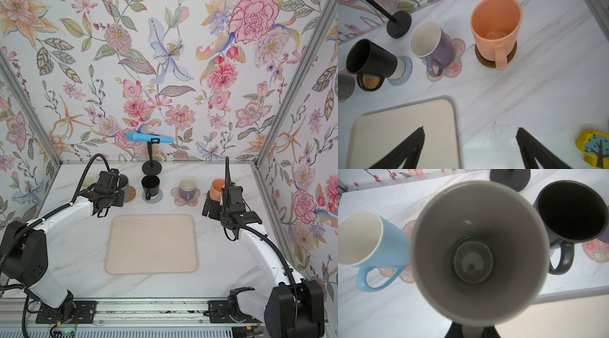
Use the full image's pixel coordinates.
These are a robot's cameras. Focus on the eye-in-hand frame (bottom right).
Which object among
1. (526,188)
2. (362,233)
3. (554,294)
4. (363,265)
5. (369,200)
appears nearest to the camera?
(363,265)

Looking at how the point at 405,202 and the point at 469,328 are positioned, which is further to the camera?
the point at 405,202

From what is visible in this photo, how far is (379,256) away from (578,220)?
0.311m

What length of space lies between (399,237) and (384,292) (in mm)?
147

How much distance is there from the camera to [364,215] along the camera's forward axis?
154 mm

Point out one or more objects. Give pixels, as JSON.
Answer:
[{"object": "grey cup", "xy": [477, 250]}]

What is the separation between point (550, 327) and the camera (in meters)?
0.184

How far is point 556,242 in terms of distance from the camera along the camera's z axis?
13.3 cm

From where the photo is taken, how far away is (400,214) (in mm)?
273

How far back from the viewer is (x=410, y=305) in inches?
8.36

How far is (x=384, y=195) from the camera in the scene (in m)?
0.294

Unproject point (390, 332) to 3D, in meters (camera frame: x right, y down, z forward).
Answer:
(-0.172, 0.162, 0.202)

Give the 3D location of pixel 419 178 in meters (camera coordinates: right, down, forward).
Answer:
(-0.180, -0.232, 0.323)

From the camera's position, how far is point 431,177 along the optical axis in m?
0.322

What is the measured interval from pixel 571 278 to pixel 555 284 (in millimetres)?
37

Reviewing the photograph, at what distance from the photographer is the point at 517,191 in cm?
26.3

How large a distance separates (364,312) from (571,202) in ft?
1.482

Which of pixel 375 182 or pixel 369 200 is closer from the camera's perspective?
pixel 369 200
